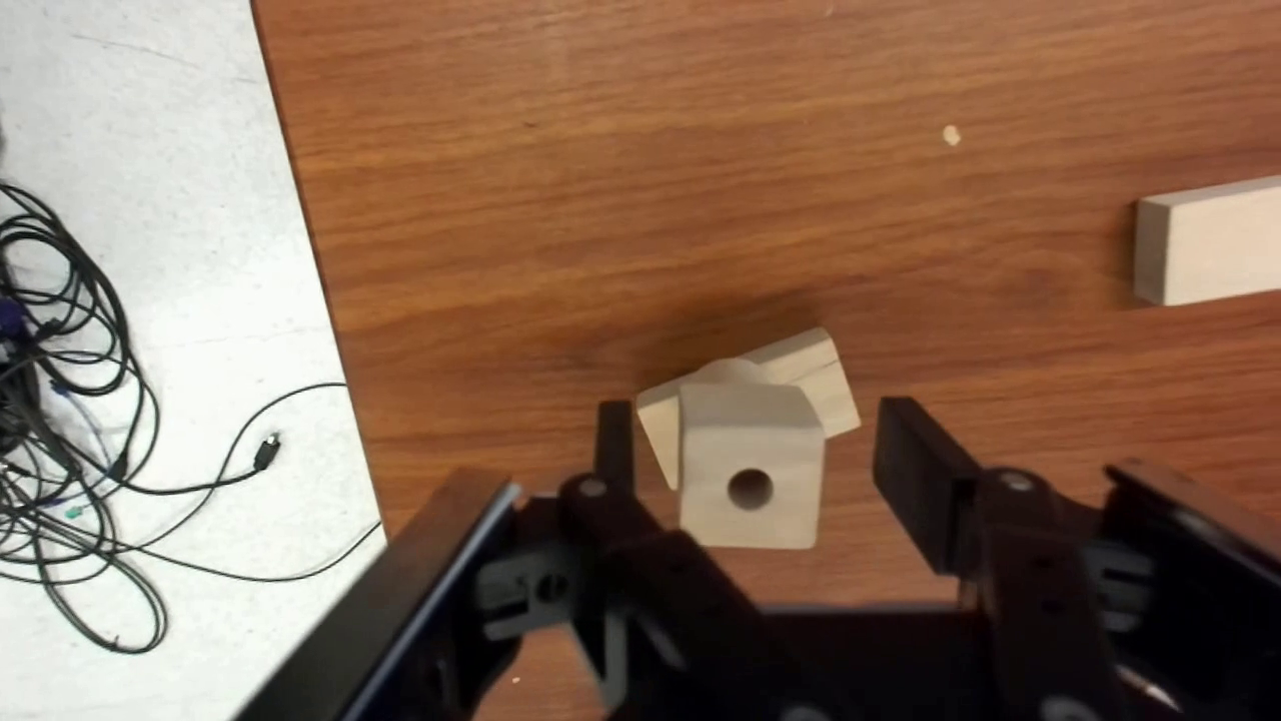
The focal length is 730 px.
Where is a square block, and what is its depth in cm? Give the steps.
Position in the image: (749, 424)
Endpoints: (748, 547), (752, 385)
Size in the image = sqrt((752 - 748)^2 + (547 - 385)^2) = 162 px
Physical size ≈ 3.7 cm
Depth = focal length * physical size / size in the image = 730 * 3.7 / 162 = 16.7 cm
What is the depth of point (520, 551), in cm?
11.3
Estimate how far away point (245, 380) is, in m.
1.033
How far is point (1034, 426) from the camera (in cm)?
22.4
